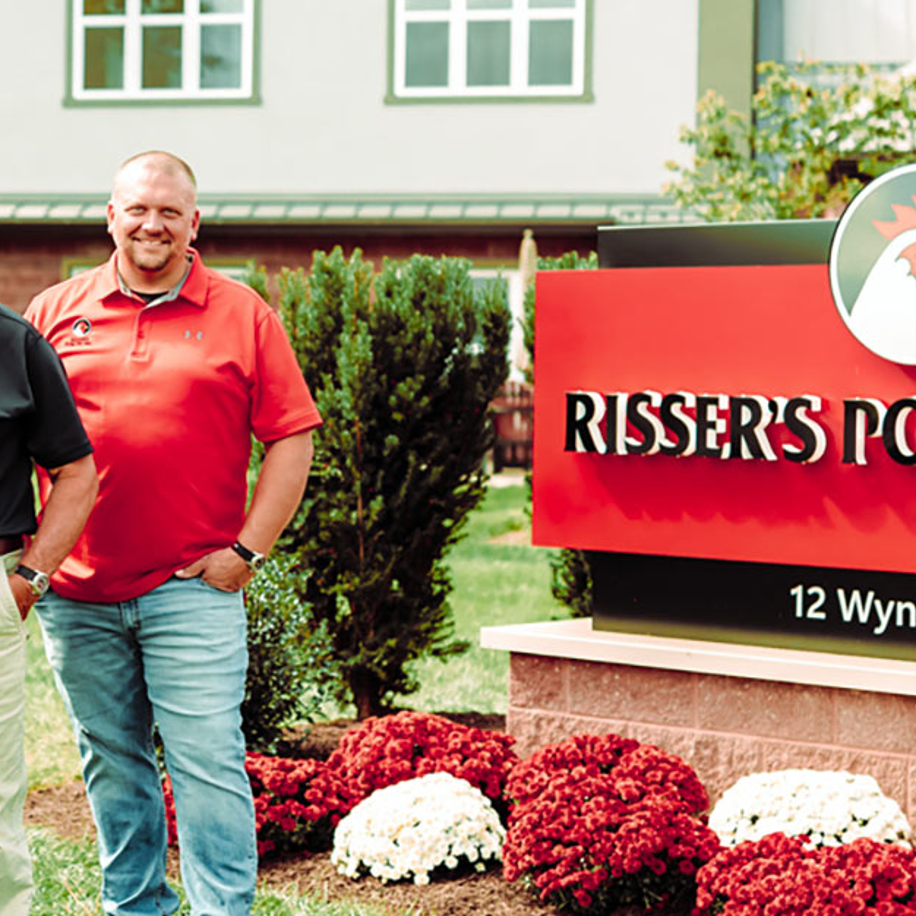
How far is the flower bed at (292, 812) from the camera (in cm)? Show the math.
Opposite edges: (253, 803), (353, 803)
True span ≈ 29.6 cm
Span in pixels = 353 - 253 = 100 px
Focal length ≈ 2060 px
Distance from the camera = focal length * true span / span in pixels = 2060 * 29.6 / 100 = 609.8 cm
